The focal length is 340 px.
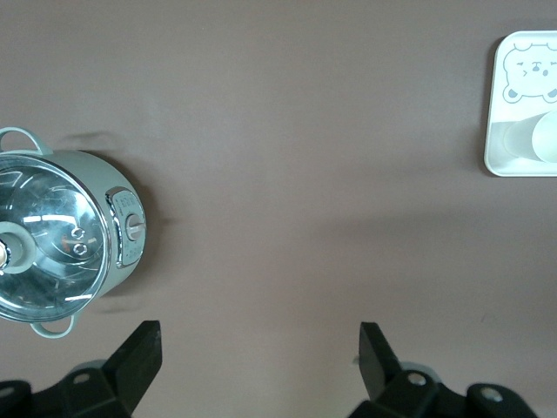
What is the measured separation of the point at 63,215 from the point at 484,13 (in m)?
0.718

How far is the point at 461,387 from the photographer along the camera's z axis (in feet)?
2.074

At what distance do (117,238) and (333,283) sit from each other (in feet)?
1.187

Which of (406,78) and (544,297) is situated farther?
(544,297)

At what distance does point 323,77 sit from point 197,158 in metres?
0.247

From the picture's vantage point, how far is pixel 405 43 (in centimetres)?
52.9

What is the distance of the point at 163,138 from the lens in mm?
566

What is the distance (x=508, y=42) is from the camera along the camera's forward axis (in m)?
0.520

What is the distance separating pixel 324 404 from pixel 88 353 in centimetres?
46.4

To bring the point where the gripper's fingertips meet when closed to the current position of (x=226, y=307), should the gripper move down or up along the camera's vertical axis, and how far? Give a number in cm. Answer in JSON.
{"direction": "down", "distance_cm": 11.2}

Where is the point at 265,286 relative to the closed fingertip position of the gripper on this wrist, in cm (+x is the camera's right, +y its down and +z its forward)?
(-1.7, 7.1, 44.4)

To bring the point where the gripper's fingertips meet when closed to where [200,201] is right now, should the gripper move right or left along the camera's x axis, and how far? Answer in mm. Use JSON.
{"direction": "left", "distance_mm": 129}

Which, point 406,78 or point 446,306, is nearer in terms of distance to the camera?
point 406,78

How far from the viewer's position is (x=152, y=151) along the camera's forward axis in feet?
1.871

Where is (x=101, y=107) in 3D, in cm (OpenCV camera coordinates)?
(-30.1, -17.6, 56.0)

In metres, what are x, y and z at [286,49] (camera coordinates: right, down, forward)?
(0.009, -0.261, 0.535)

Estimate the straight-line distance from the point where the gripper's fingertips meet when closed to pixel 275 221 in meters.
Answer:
0.424

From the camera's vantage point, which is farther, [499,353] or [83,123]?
[499,353]

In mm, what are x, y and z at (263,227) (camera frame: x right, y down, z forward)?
(-31, 26, 589)

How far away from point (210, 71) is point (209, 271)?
33.9cm

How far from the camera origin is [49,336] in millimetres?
520

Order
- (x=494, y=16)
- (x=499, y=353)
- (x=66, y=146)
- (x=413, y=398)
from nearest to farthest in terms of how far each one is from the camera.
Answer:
(x=413, y=398)
(x=494, y=16)
(x=66, y=146)
(x=499, y=353)

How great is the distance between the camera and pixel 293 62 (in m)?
0.539

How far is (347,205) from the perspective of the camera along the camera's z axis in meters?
0.578

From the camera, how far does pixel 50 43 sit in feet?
1.781

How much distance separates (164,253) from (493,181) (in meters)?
0.580

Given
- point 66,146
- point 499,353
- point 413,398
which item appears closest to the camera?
point 413,398
